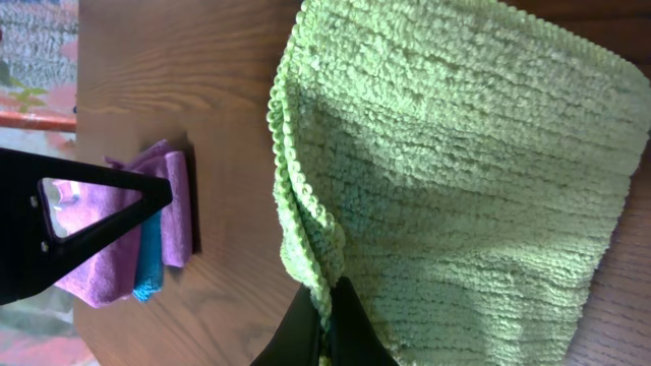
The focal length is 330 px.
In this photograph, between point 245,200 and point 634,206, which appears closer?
point 634,206

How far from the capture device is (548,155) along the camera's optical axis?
11.7cm

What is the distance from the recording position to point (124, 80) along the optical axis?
0.48m

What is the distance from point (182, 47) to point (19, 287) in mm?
300

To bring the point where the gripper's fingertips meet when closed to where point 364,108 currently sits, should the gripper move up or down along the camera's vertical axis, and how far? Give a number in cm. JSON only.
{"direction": "up", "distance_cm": 6.0}

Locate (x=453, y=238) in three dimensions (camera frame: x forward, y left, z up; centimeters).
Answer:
(12.2, -4.8, -2.1)

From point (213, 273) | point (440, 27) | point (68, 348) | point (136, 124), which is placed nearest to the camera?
point (440, 27)

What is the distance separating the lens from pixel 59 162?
0.513 ft

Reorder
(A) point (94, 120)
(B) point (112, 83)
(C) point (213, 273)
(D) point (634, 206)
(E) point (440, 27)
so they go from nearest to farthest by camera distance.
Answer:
(E) point (440, 27) < (D) point (634, 206) < (C) point (213, 273) < (B) point (112, 83) < (A) point (94, 120)

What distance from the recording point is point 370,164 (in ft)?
0.38

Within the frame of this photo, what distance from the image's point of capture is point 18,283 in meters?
0.14

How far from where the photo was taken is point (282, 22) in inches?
10.34

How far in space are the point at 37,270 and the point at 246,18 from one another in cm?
24.3

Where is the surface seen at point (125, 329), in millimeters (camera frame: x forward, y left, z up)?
(498, 300, -226)

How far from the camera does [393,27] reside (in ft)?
0.35

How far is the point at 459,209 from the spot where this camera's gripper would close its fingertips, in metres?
0.06

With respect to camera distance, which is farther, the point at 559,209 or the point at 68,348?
the point at 68,348

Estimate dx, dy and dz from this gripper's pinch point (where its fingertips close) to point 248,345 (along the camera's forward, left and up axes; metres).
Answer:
(0.203, 0.067, -0.113)

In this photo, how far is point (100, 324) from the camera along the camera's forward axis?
580mm

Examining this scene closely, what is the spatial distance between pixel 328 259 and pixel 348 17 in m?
0.08

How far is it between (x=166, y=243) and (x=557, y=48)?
0.35m

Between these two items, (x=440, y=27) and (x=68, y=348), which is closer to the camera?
(x=440, y=27)

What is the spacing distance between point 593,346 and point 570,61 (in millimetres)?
120

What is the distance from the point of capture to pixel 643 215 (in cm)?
13.0

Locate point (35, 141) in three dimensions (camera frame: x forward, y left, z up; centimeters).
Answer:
(83.4, 73.4, 10.2)

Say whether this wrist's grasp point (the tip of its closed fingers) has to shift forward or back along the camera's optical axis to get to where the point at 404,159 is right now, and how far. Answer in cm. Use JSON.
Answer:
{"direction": "forward", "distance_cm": 2.1}

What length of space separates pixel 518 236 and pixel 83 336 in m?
0.81
